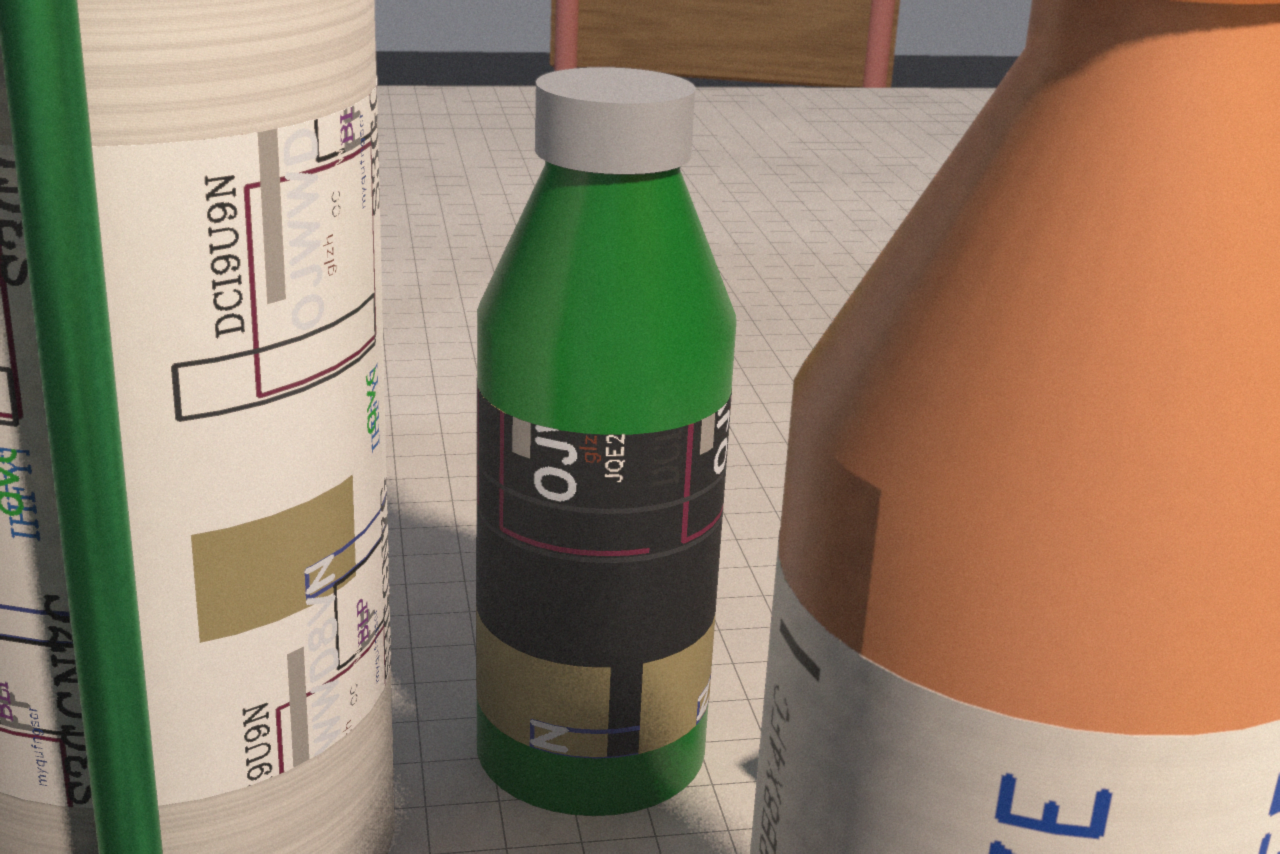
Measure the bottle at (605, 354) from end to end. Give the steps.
Actual size ~ 15.4 cm
Edges: (599, 815), (610, 68)
Size in the image = sqrt((610 - 599)**2 + (815 - 68)**2) = 747 px
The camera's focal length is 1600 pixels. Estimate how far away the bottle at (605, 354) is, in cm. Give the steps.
Distance = focal length * actual size / size in the image = 1600 * 15.4 / 747 = 33.0 cm
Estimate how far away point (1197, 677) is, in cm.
16.0
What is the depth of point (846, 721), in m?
0.178
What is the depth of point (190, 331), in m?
0.242
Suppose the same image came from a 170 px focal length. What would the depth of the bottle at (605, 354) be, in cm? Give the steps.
Distance = focal length * actual size / size in the image = 170 * 15.4 / 747 = 3.5 cm
